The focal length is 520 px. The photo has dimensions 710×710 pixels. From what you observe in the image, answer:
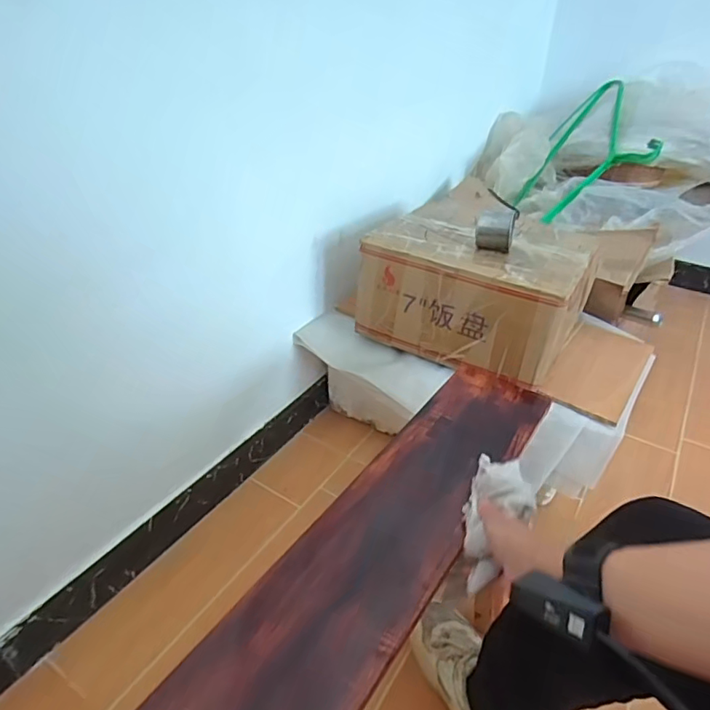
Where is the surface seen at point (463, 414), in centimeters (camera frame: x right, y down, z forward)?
(14.9, 8.1, 71.2)

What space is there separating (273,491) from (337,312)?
38.9 cm

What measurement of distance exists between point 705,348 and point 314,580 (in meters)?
1.400

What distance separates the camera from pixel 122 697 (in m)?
0.682

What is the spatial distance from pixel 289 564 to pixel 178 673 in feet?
0.429

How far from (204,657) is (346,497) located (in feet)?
0.708

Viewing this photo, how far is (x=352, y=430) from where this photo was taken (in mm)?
1177

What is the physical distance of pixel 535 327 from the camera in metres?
0.824

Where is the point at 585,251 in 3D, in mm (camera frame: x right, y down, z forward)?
(407, -183, 919)

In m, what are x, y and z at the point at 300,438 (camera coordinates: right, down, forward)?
(-0.118, 0.181, 1.130)

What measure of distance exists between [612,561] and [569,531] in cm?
68.2

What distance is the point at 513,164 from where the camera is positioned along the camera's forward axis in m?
1.366

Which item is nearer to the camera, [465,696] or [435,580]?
[435,580]

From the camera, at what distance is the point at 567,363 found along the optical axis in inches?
37.27

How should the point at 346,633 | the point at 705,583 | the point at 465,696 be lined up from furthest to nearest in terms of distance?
the point at 465,696 > the point at 346,633 > the point at 705,583

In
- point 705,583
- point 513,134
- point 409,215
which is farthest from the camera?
point 513,134

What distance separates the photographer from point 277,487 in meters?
1.051

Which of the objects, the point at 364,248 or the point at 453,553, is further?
the point at 364,248

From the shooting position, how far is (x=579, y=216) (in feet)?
4.214

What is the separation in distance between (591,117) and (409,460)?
1288 millimetres

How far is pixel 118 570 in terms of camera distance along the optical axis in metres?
0.825

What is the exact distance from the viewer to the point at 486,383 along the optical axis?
30.25 inches

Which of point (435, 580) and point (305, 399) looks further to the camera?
point (305, 399)
